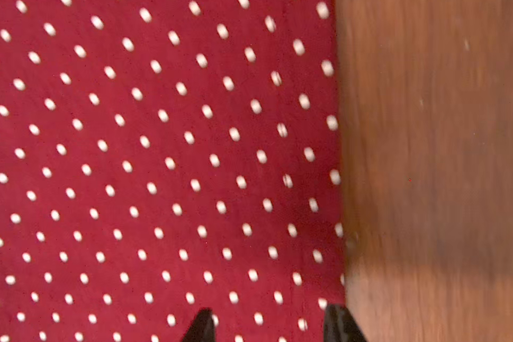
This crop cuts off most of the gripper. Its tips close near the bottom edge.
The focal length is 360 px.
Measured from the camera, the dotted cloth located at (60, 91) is 5.3 inches away.
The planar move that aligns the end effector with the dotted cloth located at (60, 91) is 3.4 inches left and 1.6 inches up.
